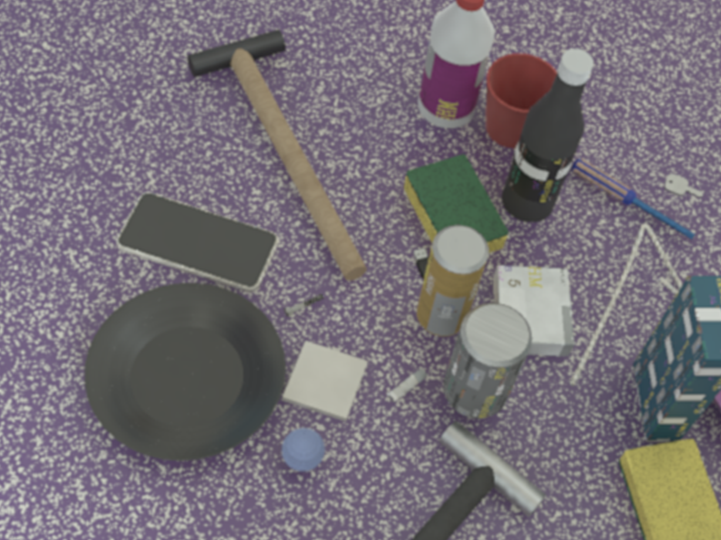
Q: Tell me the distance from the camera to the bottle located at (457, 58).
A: 120.7 cm, roughly.
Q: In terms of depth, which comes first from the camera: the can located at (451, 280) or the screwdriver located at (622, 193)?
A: The can is in front.
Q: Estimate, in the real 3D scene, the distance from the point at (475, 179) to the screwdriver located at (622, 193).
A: Best guess: 16.9 cm.
